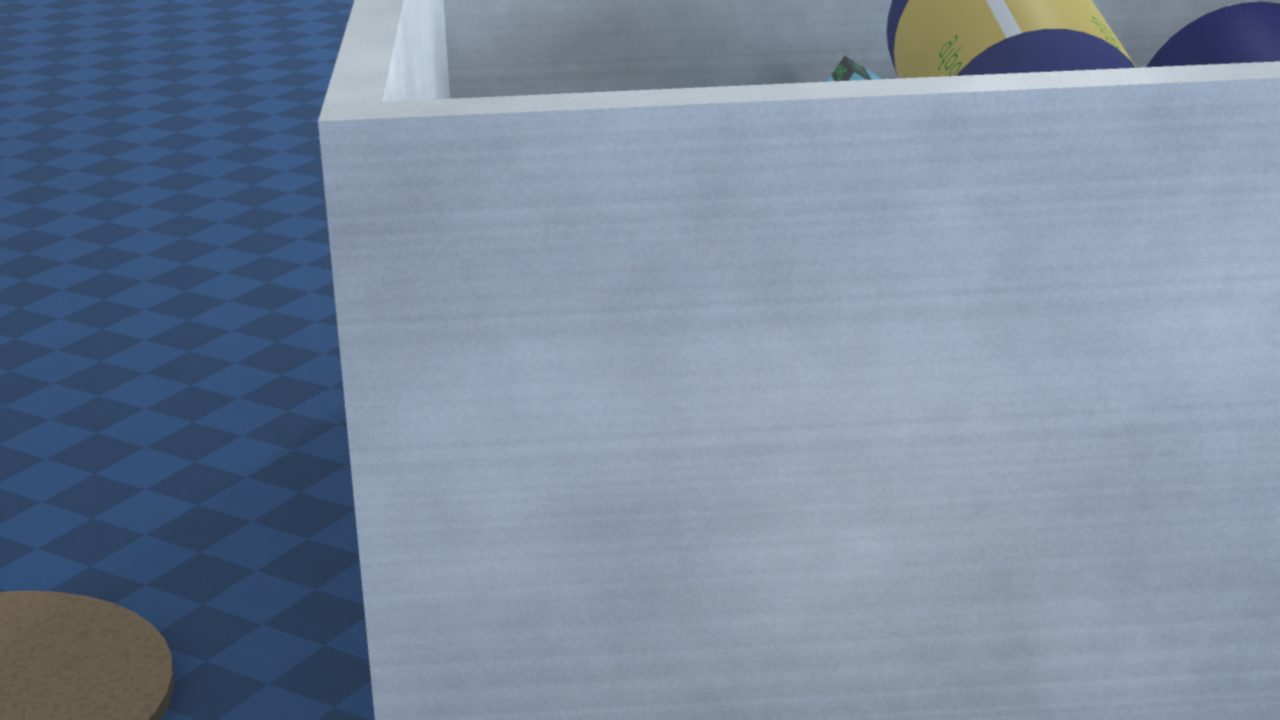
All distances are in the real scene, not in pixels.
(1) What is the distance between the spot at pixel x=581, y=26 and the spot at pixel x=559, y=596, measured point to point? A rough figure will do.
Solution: Just about 29 centimetres.
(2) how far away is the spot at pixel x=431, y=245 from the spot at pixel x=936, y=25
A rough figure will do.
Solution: Best guess: 20 centimetres.
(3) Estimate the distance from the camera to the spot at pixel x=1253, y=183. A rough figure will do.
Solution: 40 centimetres or so.
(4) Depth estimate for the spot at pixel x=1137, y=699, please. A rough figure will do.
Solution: Its depth is about 45 centimetres.
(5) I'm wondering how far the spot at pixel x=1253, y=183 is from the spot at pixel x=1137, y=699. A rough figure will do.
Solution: Best guess: 12 centimetres.
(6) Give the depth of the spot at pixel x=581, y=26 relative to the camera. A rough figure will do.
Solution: That's 68 centimetres.
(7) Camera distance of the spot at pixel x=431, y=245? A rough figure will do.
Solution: The depth is 40 centimetres.
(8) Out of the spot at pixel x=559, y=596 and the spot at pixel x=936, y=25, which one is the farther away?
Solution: Farther: the spot at pixel x=936, y=25
